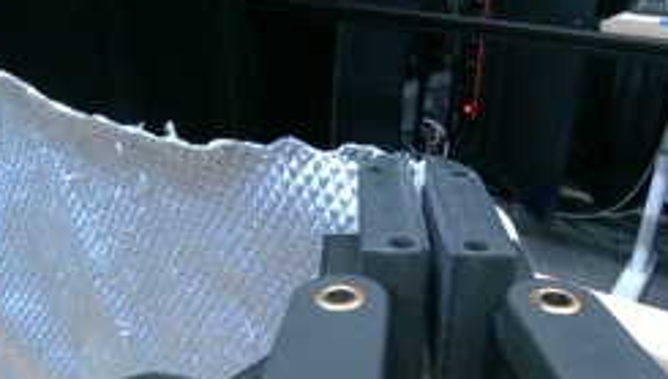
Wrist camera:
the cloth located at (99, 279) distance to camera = 6.9 in
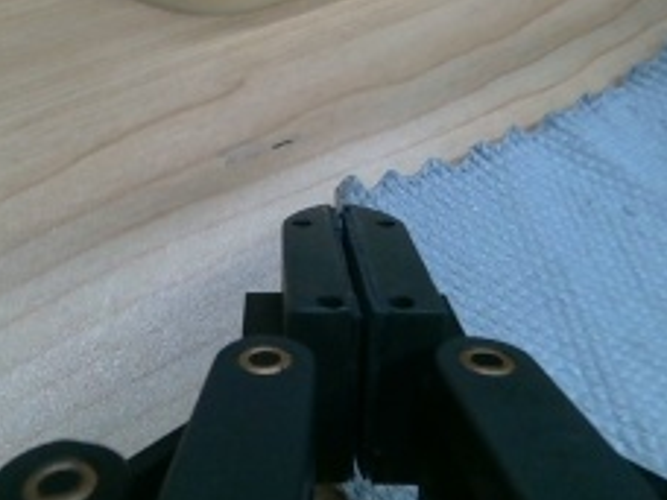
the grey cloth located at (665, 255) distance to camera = 5.7 in
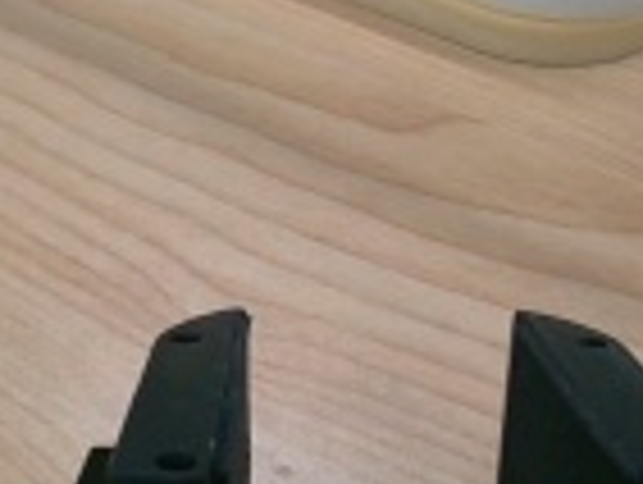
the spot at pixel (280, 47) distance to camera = 8.6 in
